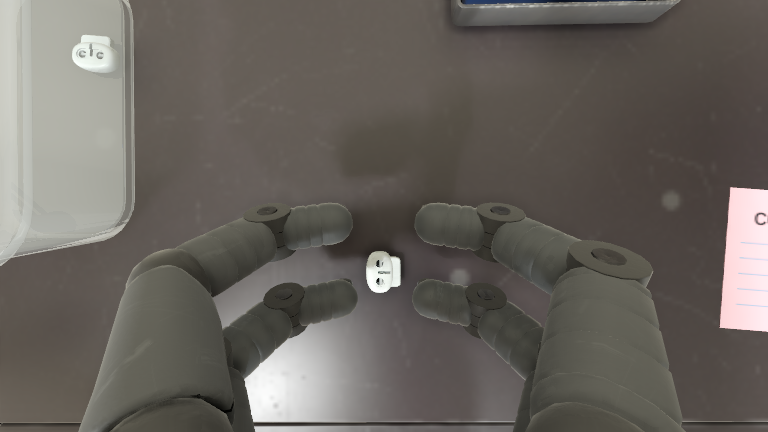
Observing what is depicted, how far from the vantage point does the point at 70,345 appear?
16.1cm

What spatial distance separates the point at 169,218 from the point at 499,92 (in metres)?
0.195

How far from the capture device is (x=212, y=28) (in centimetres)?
16.1

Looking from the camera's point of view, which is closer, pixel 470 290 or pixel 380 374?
pixel 470 290

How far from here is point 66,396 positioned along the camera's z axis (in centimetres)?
16.1

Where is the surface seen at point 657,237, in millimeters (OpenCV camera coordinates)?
(149, 12, 157)

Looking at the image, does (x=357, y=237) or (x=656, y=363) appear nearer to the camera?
(x=656, y=363)

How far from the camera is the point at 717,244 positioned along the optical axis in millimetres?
157

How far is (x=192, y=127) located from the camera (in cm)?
16.1

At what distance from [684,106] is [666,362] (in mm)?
180

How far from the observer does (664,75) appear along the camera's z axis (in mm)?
157

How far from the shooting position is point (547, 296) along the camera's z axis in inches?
6.22

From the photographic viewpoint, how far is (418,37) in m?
0.159

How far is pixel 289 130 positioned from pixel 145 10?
0.105 meters

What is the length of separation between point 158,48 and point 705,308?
13.09 inches

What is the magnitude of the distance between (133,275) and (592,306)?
0.103 metres

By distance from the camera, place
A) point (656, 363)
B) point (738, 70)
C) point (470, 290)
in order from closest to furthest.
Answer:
point (656, 363) < point (470, 290) < point (738, 70)

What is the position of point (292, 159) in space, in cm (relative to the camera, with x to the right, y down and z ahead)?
(-5.1, -3.1, 16.0)

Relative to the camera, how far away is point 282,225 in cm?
9.9

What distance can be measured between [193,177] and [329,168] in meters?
0.076

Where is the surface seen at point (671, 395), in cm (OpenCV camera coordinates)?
(4.2, 2.7, 4.3)

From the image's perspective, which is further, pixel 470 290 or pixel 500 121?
pixel 500 121

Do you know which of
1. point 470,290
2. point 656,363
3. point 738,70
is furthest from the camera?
point 738,70
